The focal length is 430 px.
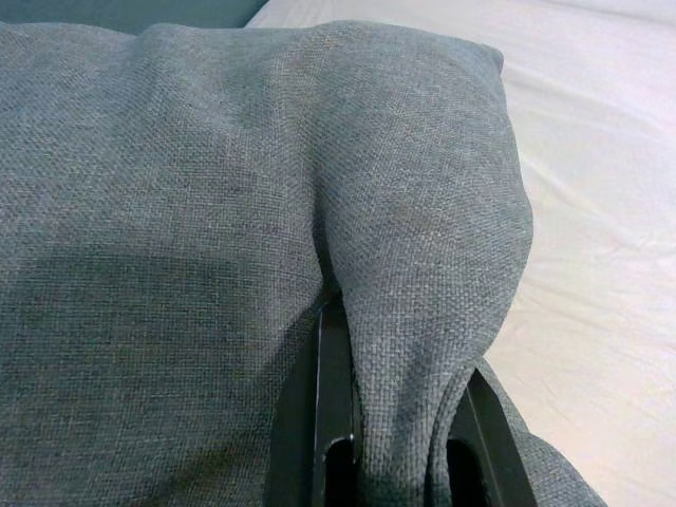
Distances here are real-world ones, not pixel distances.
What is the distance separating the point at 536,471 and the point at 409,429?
2.4cm

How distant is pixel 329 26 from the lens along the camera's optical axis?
0.437ft

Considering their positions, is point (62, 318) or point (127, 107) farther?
point (127, 107)

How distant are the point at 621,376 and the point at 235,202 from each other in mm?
392

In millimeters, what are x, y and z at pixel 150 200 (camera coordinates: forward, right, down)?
(98, -43, -11)

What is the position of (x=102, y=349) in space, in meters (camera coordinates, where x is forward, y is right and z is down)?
(0.086, -0.048, 0.021)

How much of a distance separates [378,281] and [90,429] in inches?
2.50

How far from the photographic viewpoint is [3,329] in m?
0.085

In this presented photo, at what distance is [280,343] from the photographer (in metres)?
0.094

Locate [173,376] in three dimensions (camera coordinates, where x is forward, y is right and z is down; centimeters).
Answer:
(8.7, -3.4, 2.7)

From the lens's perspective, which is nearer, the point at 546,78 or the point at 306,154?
the point at 306,154

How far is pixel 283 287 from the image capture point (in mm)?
98

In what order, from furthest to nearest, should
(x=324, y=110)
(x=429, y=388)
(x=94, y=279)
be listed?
1. (x=324, y=110)
2. (x=94, y=279)
3. (x=429, y=388)

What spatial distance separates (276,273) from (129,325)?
3.3 centimetres

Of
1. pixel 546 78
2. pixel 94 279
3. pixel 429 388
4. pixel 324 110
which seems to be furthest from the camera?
pixel 546 78

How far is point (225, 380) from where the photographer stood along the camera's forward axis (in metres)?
0.089

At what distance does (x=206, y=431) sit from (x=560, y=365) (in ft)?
1.197

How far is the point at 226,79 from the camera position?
0.405ft

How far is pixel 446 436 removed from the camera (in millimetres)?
63

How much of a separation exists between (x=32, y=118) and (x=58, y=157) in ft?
0.045

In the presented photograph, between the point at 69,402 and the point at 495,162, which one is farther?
the point at 495,162

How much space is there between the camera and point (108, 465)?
0.082 m

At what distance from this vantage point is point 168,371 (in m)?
0.087
